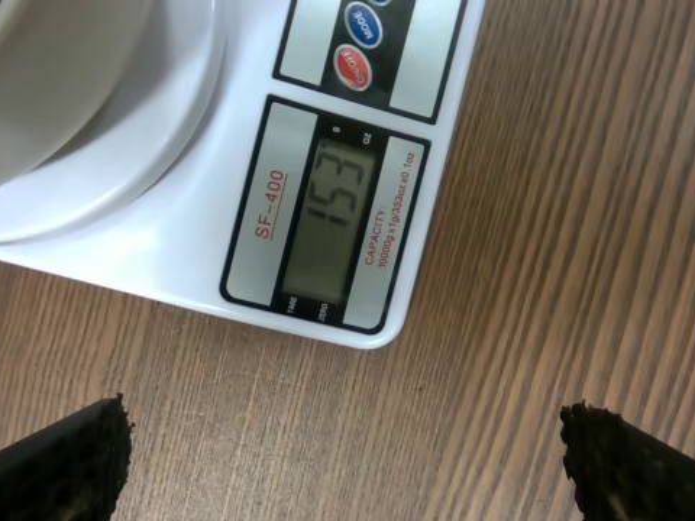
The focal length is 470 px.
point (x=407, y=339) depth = 7 inches
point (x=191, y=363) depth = 7 inches
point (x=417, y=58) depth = 6 inches
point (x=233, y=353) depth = 7 inches
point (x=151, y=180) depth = 6 inches
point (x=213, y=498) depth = 7 inches
